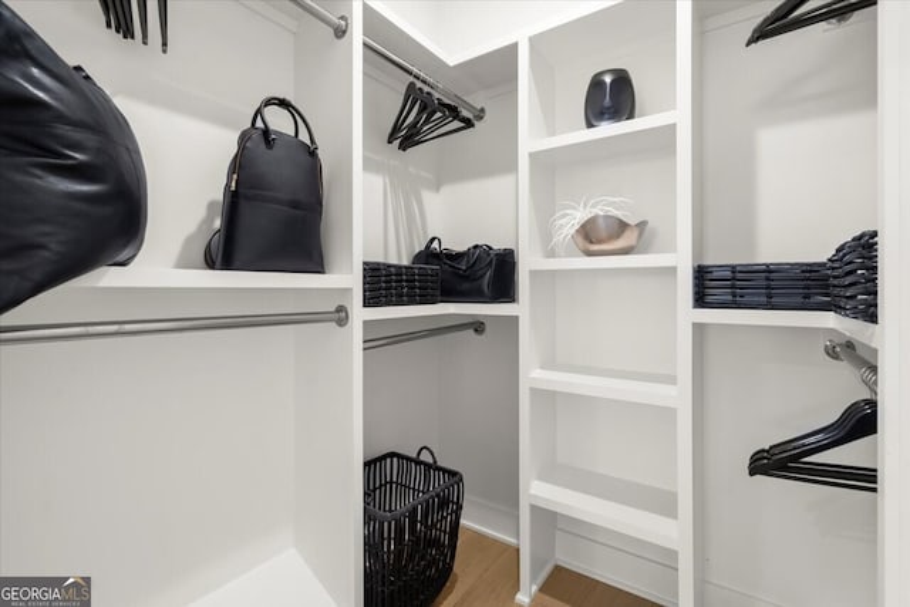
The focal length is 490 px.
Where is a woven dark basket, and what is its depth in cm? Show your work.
Location: (764, 286)
Opposite edges: (694, 286), (829, 286)
Span in the image = 829 - 694 = 135 px
Real span ≈ 31.5 cm
Depth = focal length * real span / span in the image = 490 * 31.5 / 135 = 114.3 cm
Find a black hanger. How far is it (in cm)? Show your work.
Location: (819, 444)
Opposite edges: (750, 475), (876, 431)
Span in the image = sqrt((876 - 750)^2 + (475 - 431)^2) = 133 px
Real span ≈ 28.6 cm
Depth = focal length * real span / span in the image = 490 * 28.6 / 133 = 105.4 cm
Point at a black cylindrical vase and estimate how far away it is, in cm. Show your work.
Location: (609, 98)
Opposite edges: (590, 127), (624, 70)
Span in the image = sqrt((624 - 590)^2 + (127 - 70)^2) = 66 px
Real span ≈ 18.5 cm
Depth = focal length * real span / span in the image = 490 * 18.5 / 66 = 137.3 cm
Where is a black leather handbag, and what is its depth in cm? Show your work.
Location: (270, 201)
Opposite edges: (262, 270), (286, 100)
Span in the image = sqrt((286 - 262)^2 + (270 - 100)^2) = 172 px
Real span ≈ 37.0 cm
Depth = focal length * real span / span in the image = 490 * 37.0 / 172 = 105.4 cm
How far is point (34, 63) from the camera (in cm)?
72.3
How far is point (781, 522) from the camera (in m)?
1.319
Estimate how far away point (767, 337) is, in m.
1.331
